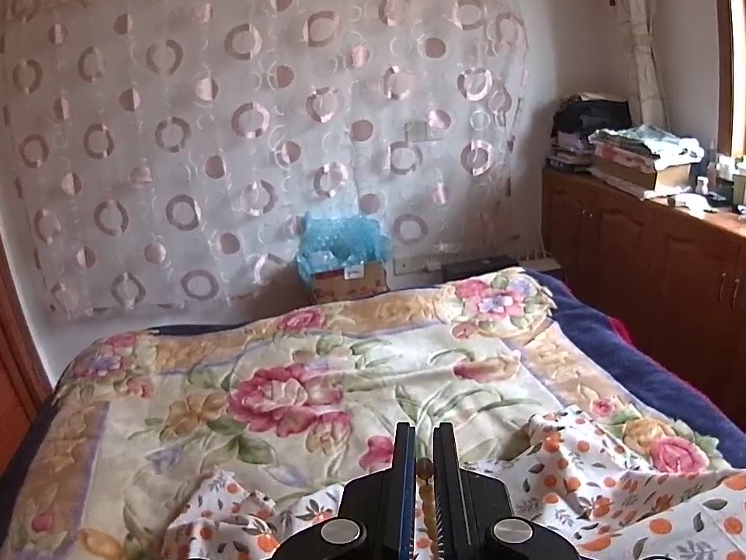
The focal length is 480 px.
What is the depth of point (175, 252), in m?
1.766
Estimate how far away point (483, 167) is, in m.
2.015
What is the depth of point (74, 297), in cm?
166.4
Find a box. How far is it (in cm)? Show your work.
Position in the image: (358, 279)
Endpoints: (310, 290), (386, 275)
Size in pixels = √((386 − 310)² + (290 − 275)²) = 77 px
Real size ≈ 29.8 cm
Depth = focal length × real size ÷ size in pixels = 480 × 29.8 ÷ 77 = 185.8 cm
